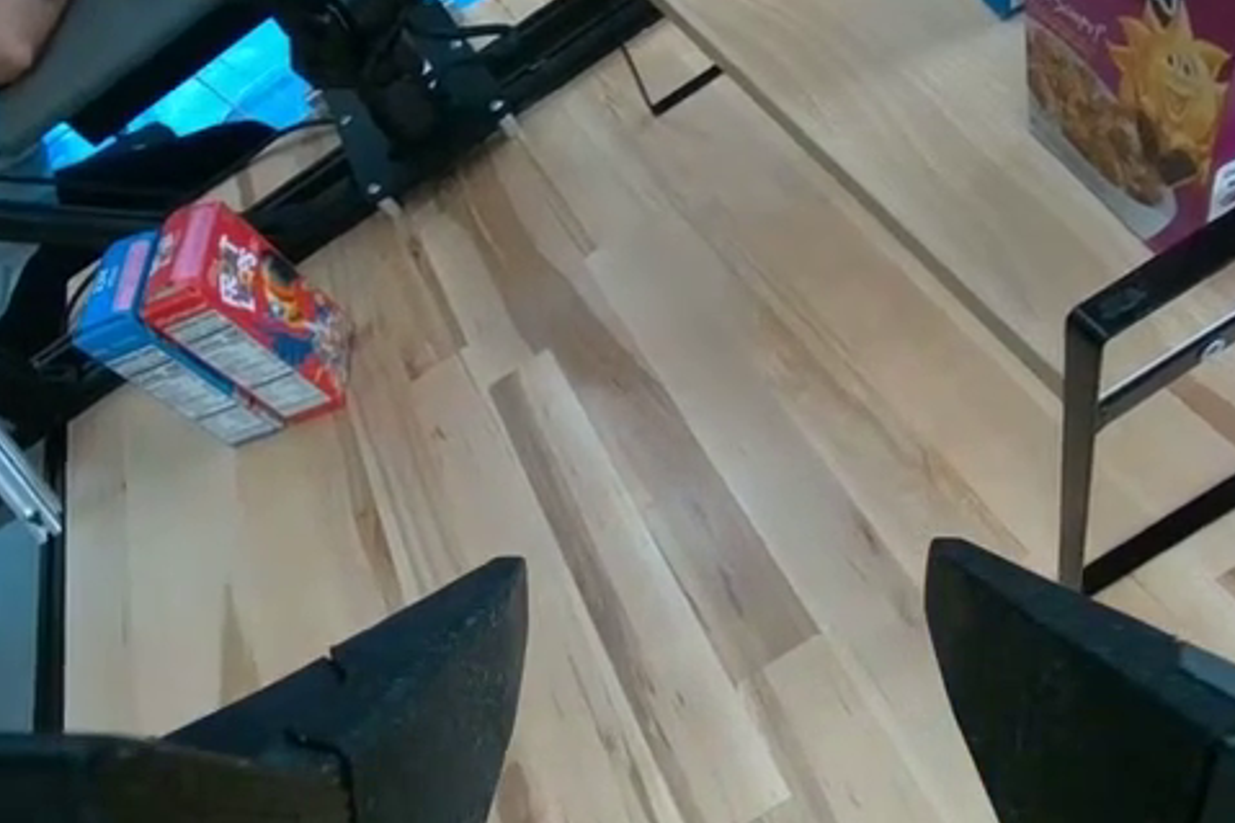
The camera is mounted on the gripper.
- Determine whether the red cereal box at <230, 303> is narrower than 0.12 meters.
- yes
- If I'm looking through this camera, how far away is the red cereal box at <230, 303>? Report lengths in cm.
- Somewhere near 46.5 centimeters.
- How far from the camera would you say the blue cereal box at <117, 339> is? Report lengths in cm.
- It's about 46.1 centimeters away.
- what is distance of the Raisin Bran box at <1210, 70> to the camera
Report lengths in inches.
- It's roughly 6.4 inches from the lens.
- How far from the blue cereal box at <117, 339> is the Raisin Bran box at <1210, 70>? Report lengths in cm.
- 50.5 centimeters
